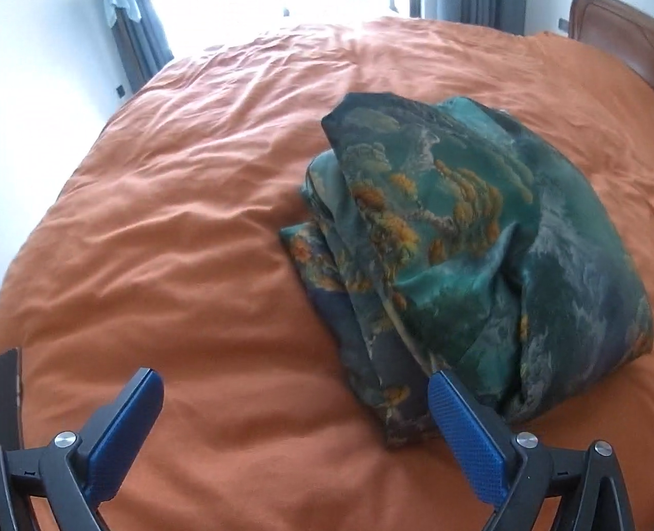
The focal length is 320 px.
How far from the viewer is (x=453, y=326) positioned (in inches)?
6.52

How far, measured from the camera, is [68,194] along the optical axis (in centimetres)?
38.2

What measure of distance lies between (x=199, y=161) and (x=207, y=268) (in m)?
0.189

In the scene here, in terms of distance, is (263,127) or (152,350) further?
(263,127)

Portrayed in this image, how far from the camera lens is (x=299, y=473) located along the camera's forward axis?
0.173 metres

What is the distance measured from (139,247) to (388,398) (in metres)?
0.272

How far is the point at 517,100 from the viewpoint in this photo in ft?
1.761

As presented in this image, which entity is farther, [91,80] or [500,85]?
[91,80]

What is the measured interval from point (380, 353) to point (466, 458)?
10.7cm

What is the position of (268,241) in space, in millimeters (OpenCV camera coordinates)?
(-53, -22, 285)

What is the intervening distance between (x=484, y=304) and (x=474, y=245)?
1.71 inches

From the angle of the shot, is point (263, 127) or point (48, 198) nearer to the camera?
point (263, 127)

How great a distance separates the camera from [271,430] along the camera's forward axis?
194 millimetres

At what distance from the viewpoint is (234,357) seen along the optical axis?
0.739ft

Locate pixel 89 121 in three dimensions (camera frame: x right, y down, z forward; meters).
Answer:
(-1.415, -0.927, 1.414)

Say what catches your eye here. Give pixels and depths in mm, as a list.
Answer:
- folded garment (466, 249): 190 mm

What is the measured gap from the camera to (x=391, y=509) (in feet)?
0.513

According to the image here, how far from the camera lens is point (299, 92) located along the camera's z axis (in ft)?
1.678
